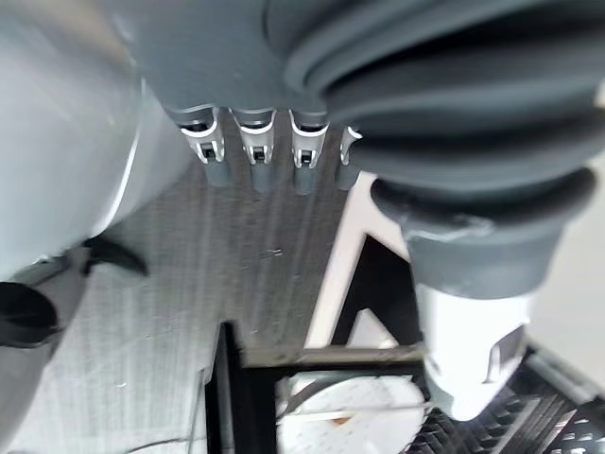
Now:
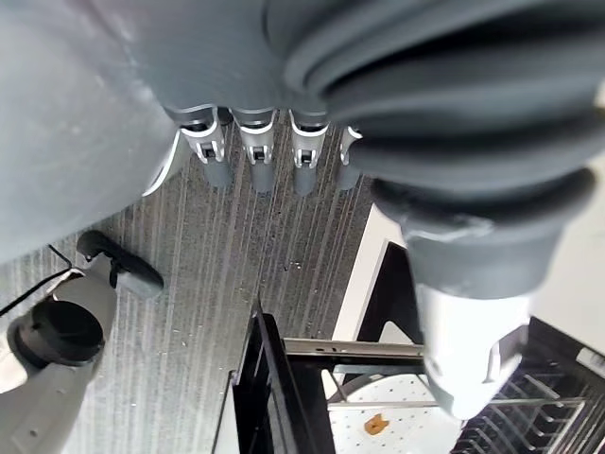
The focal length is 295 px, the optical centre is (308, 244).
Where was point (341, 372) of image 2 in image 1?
[301, 377]
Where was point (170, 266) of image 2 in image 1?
[149, 255]
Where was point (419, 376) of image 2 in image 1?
[380, 379]
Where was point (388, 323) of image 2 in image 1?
[365, 310]
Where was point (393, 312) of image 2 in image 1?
[370, 299]
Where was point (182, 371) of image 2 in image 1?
[168, 353]
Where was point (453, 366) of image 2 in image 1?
on the gripper
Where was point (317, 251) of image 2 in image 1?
[297, 237]
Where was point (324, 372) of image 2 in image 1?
[282, 382]
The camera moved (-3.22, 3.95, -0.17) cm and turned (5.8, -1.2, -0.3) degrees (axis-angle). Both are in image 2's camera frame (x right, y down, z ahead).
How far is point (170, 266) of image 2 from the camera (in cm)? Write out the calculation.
In image 1: (149, 255)
Lens distortion: small
Without the rotation = (149, 255) rotated by (-5.8, 1.2, 0.3) degrees = (155, 284)
Disparity in y = 284 - 266 = 18 px
Pixels from centre = 284 - 244 = 40 px
Depth = (focal length × move down - pixels from centre × move ahead) / disparity = (295 × 3.95 - 40 × (-0.17)) / 18 = (1165.25 - (-6.8)) / 18 = 1172.05 / 18 = 65.1 cm
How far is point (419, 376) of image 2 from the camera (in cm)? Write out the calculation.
In image 1: (380, 379)
Lens distortion: small
Without the rotation = (380, 379) rotated by (-5.8, 1.2, 0.3) degrees = (390, 418)
Disparity in y = 418 - 376 = 42 px
Pixels from centre = 418 - 244 = 174 px
Depth = (focal length × move down - pixels from centre × move ahead) / disparity = (295 × 3.95 - 174 × (-0.17)) / 42 = (1165.25 - (-29.58)) / 42 = 1194.83 / 42 = 28.4 cm
